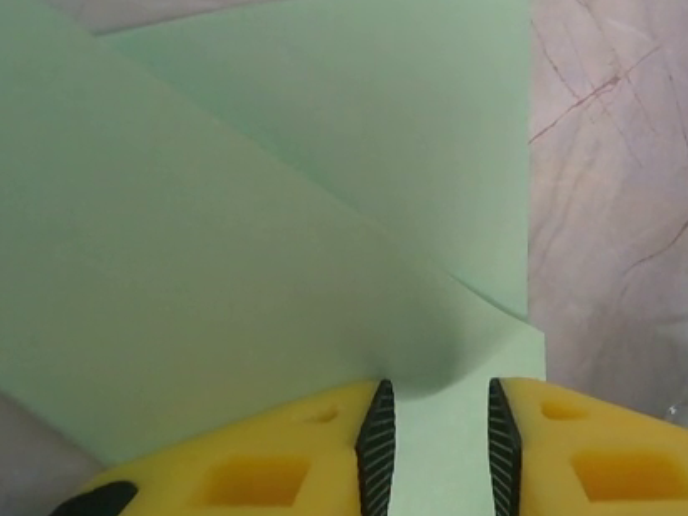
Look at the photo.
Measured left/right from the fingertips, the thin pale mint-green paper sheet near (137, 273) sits 1.2in left.
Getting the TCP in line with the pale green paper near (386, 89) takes 0.2in left and 1.8in up.
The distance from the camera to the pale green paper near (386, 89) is 3.1in.
